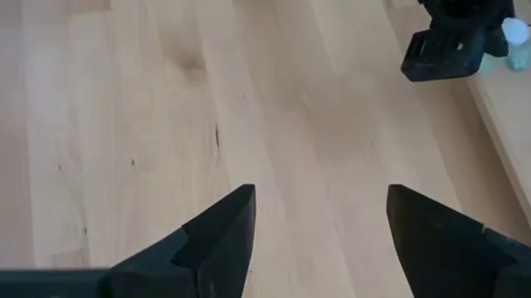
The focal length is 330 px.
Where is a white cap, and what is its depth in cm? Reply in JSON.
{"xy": [514, 26], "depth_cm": 29.7}
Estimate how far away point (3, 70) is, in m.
0.357
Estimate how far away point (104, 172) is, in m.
0.335
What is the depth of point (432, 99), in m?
0.391
